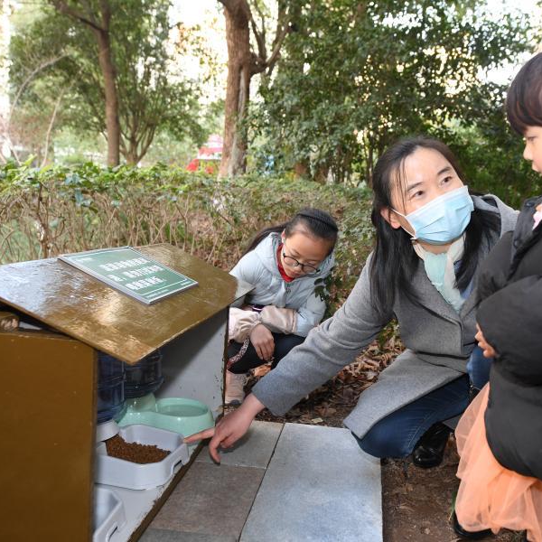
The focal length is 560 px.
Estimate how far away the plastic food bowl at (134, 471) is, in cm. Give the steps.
Edges: (96, 457), (189, 457)
Real size ≈ 35.3 cm
Size in pixels = 189 − 96 = 93 px
Distance from the camera = focal length × real size / size in pixels = 560 × 35.3 / 93 = 212.6 cm
